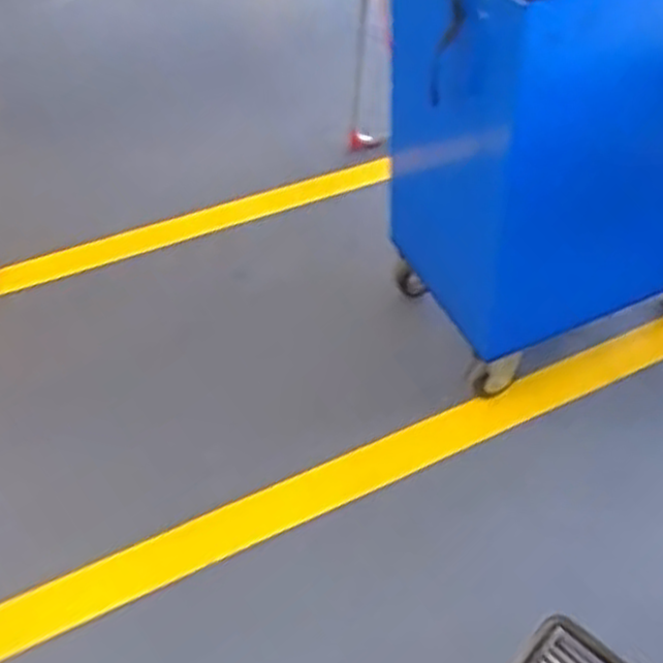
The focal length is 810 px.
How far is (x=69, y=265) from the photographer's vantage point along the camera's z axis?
2072mm

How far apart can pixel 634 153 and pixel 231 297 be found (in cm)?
109.0

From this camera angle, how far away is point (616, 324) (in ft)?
5.73

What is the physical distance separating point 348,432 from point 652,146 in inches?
44.46

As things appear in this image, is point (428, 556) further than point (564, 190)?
Yes

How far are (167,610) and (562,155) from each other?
1.09 metres

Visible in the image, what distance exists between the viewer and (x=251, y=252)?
2.11 m

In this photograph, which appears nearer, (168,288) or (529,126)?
(529,126)

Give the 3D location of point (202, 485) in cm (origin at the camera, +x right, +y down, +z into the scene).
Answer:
(-34.5, 41.5, 229.6)

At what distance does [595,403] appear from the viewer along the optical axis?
169.7cm

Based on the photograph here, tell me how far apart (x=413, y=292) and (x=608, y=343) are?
0.47 metres

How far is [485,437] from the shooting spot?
1.69 metres

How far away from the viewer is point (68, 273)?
6.826 feet

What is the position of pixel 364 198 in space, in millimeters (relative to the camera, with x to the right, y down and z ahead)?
(84, -343, 2065)

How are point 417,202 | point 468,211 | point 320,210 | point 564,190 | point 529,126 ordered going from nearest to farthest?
point 529,126, point 564,190, point 468,211, point 417,202, point 320,210

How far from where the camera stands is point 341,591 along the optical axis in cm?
161.1

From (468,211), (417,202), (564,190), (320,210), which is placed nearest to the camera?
(564,190)

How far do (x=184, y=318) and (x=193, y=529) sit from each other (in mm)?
711

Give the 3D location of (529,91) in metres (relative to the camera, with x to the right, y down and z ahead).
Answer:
(0.311, -0.378, 1.221)

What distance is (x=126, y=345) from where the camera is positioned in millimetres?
2184

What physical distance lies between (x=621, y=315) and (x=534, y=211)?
16.63 inches

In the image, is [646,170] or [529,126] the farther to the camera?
[646,170]

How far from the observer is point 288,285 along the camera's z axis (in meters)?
2.09
